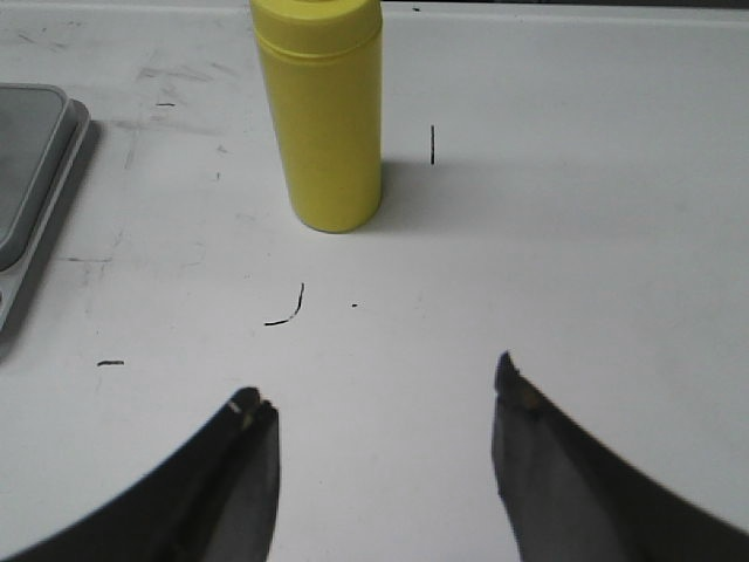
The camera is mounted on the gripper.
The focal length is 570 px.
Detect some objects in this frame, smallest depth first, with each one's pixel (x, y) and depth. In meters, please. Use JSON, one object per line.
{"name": "yellow bottle", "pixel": [321, 60], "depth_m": 0.258}
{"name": "gray metal tray", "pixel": [42, 130], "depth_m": 0.384}

